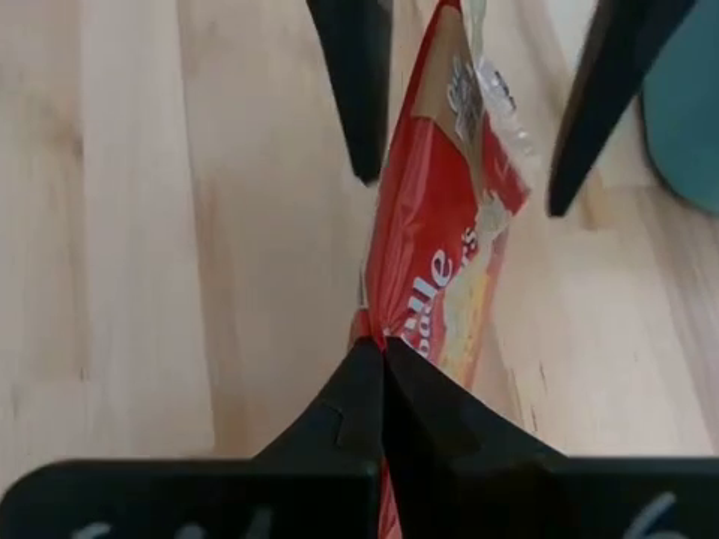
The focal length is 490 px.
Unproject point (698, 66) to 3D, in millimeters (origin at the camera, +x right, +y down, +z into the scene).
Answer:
(183, -110, 268)

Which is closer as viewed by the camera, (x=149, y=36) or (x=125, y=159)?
(x=125, y=159)

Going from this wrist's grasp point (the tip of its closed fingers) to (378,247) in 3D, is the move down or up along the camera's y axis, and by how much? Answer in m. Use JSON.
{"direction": "up", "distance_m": 0.024}

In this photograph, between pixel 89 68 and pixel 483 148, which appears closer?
pixel 483 148

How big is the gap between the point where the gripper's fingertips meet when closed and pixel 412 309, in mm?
16

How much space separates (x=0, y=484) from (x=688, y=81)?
1.240ft

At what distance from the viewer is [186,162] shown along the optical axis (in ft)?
0.743

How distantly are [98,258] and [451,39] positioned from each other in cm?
16.7

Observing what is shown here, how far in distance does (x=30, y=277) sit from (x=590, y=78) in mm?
211

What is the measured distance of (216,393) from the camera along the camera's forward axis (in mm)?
202

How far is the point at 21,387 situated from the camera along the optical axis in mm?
183

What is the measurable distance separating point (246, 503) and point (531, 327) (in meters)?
0.237

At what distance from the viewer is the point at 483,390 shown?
0.771ft

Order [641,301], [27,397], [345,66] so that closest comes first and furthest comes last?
[345,66], [27,397], [641,301]

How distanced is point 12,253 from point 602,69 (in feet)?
0.720

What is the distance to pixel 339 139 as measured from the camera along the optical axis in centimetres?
25.2

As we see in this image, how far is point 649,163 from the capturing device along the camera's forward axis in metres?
0.306

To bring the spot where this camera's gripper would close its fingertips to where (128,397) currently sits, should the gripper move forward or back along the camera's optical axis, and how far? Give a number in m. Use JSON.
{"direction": "forward", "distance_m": 0.083}

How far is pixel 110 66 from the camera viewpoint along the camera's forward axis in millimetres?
229

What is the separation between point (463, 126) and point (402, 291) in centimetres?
4.7

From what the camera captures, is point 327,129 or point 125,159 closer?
point 125,159

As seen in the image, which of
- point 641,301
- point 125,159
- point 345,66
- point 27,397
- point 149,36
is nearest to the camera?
point 345,66

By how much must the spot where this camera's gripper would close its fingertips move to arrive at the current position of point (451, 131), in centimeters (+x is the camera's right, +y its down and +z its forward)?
(1.7, -5.3, 1.3)

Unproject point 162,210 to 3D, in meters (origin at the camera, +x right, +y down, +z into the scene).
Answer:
(-0.090, -0.027, 0.217)

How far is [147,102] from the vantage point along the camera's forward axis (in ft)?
0.753

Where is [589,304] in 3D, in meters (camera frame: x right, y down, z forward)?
(0.123, 0.019, 0.265)

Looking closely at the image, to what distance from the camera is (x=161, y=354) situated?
0.200m
